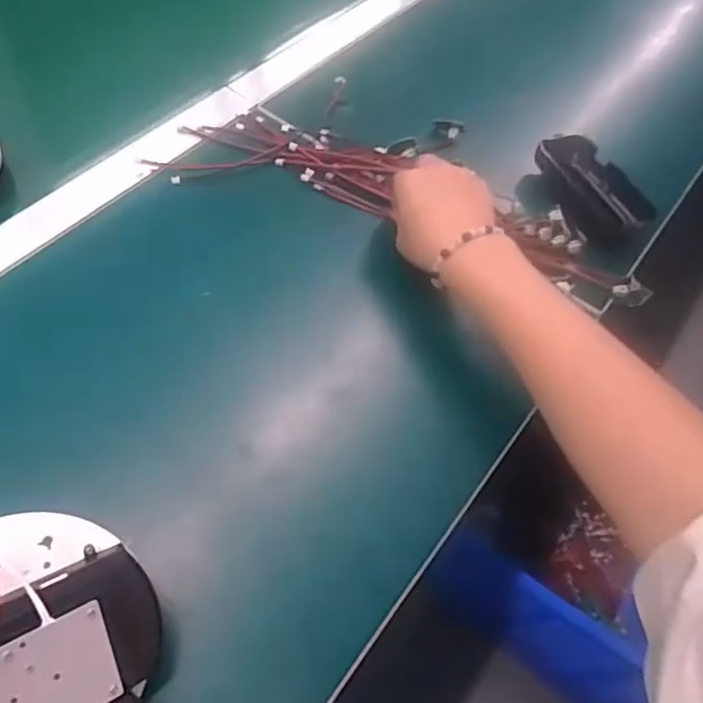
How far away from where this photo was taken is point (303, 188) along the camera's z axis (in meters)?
0.484

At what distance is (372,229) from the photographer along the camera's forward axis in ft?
1.558

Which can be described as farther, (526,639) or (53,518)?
(526,639)

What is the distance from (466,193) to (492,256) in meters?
0.056

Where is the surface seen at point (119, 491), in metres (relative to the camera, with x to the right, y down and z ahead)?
(-0.177, 0.106, 0.420)

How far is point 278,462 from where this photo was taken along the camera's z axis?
0.466m

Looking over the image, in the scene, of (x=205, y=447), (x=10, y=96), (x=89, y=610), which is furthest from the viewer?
(x=10, y=96)

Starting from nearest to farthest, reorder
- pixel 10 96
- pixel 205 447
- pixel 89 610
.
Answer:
pixel 89 610 < pixel 205 447 < pixel 10 96

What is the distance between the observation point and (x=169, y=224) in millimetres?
452

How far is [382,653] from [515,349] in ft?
2.836

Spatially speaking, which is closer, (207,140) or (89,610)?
(89,610)

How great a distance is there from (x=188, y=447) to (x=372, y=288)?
195mm

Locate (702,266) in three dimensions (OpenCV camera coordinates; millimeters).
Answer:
(1049, -259, 1924)

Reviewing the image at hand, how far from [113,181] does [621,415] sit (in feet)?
1.343

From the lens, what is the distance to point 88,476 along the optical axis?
1.341 feet

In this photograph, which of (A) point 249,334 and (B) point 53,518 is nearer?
(B) point 53,518

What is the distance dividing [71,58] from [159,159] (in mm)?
735

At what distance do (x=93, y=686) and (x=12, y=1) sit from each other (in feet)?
3.346

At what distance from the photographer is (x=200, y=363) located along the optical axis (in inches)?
18.29

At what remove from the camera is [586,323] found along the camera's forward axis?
0.350 meters

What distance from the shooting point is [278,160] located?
498 millimetres

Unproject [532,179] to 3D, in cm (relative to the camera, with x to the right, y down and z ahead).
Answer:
(15.5, -15.2, 53.9)

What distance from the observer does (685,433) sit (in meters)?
0.306
